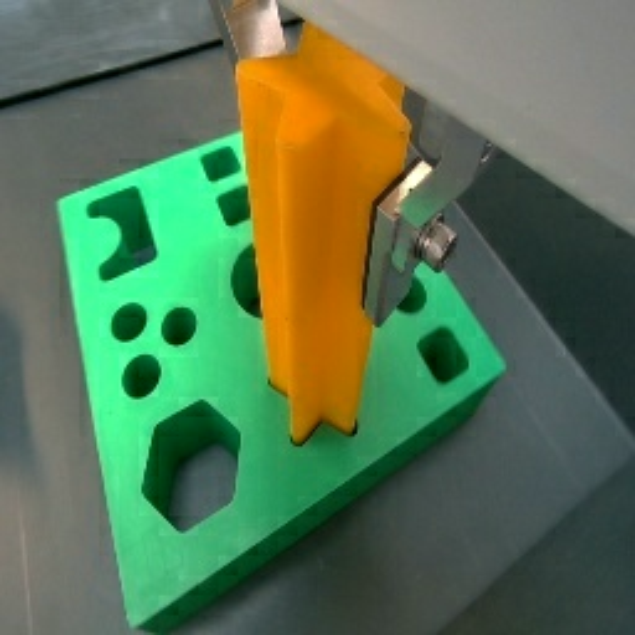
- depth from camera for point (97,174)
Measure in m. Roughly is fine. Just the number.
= 0.36
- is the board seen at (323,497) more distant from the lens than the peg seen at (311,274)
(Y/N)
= Y
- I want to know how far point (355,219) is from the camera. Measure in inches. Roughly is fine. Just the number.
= 5
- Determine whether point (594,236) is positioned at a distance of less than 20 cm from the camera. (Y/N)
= N
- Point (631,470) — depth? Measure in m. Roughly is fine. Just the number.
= 0.25
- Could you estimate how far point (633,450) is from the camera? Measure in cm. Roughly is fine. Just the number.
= 27
